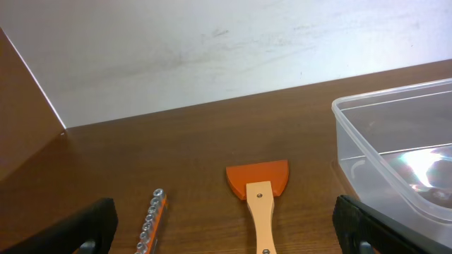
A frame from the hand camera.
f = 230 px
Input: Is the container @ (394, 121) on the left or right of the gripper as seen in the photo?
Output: The lateral correction needed for the container is to the right.
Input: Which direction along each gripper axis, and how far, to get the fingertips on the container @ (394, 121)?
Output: Using the gripper's own axes, the move from the fingertips to the container @ (394, 121) is 22.5 centimeters right, 5.4 centimeters down and 20.7 centimeters forward.
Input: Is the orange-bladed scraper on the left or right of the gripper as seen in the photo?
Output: The lateral correction needed for the orange-bladed scraper is to the right.
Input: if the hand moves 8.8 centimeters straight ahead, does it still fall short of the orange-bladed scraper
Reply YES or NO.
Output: YES.
